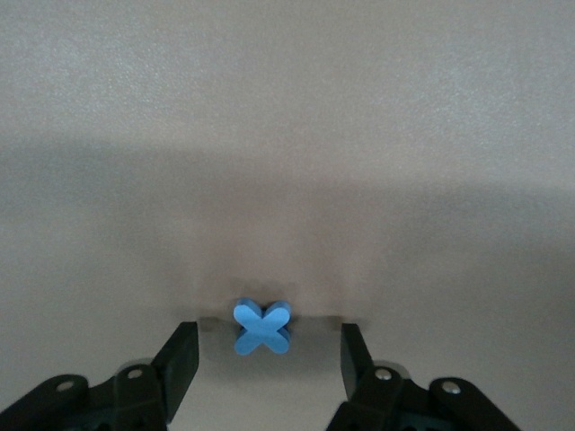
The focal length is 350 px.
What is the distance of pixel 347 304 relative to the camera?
0.512ft

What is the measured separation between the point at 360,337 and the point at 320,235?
0.045 meters

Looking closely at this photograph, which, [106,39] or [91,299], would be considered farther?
[91,299]

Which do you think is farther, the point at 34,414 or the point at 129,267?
the point at 129,267

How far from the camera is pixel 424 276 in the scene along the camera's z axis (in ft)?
0.501

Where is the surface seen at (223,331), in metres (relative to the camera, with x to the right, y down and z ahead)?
(-0.031, 0.052, 0.160)

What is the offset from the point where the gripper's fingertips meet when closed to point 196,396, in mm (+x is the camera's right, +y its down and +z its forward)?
(-35, 23, 3)

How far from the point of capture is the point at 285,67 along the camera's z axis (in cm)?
13.6

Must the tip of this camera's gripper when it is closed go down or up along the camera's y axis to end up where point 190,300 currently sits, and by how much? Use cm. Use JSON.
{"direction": "up", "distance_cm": 2.6}

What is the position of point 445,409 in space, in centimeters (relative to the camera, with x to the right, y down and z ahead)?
(4.3, 5.3, 9.6)

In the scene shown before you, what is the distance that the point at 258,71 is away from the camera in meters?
0.136

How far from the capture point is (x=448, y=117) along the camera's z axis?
0.455 ft

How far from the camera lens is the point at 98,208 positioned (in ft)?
0.487

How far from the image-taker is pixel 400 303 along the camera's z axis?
15.5 cm

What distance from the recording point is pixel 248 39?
134mm

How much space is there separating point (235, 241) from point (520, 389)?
0.496 feet

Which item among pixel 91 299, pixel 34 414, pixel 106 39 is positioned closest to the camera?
pixel 34 414

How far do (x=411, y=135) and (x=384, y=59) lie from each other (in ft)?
0.102

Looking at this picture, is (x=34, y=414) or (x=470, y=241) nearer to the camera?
(x=34, y=414)

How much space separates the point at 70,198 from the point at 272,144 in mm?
90

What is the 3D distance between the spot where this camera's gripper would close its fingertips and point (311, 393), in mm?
29

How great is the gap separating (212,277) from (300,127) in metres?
0.075

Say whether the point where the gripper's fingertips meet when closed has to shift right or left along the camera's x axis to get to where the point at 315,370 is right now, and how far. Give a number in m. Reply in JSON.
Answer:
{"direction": "right", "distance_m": 0.022}

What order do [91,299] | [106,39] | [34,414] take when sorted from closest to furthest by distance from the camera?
[34,414] < [106,39] < [91,299]

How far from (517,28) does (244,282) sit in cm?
14.9

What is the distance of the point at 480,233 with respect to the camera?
14.8 centimetres

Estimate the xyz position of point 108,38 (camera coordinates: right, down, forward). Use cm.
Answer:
(-7.1, -7.1, 13.4)
